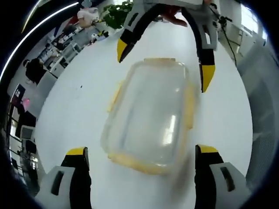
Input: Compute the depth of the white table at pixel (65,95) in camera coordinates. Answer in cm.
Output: ~33.9 centimetres.
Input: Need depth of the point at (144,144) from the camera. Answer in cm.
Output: ~16.5 centimetres.
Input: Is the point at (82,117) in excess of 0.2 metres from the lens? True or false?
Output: True.
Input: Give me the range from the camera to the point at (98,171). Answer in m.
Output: ~0.152 metres.
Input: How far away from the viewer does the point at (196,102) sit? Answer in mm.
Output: ~177 millimetres.
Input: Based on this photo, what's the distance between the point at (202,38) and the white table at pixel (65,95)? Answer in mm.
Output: ~525 millimetres.
